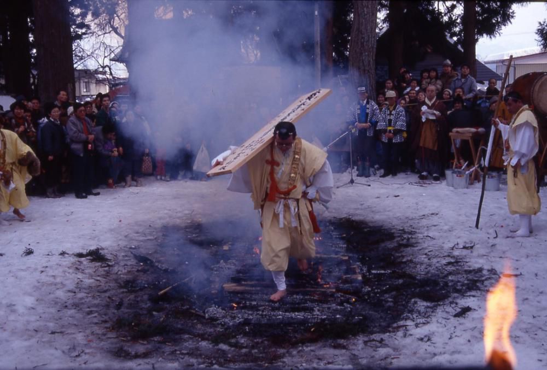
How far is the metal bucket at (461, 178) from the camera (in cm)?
934.4
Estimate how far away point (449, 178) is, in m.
9.562
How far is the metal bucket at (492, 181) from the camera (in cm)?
901.6
